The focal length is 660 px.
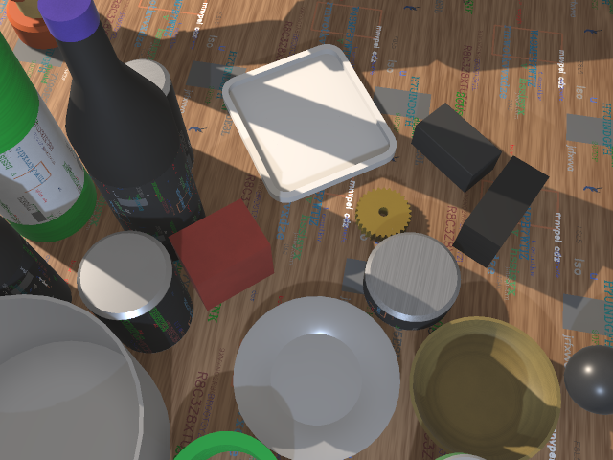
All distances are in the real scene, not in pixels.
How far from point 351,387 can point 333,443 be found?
5.0 centimetres

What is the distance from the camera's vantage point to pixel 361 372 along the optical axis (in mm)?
578

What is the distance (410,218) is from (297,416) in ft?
0.701

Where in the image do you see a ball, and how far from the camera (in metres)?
(601,379), 0.526 metres

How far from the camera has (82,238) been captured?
63.7 cm

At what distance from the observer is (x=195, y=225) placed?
56.7cm

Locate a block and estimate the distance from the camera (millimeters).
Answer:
(223,253), 556 millimeters

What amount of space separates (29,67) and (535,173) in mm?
545

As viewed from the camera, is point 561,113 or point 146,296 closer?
point 146,296

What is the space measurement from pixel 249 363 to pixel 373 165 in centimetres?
23.3

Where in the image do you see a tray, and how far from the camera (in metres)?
[307, 123], 0.688 metres

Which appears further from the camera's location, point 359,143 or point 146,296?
point 359,143

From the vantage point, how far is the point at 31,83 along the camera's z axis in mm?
506

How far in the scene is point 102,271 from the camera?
0.505 metres

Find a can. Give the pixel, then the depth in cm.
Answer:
[411,281], 58.1 cm

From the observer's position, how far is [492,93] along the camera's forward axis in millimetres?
706

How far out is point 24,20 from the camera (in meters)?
0.706

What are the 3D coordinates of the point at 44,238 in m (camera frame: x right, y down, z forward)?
(-0.251, 0.008, 0.626)

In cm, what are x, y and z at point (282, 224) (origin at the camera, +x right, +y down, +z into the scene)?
(-2.4, -0.5, 64.3)

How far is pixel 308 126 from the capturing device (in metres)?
0.686
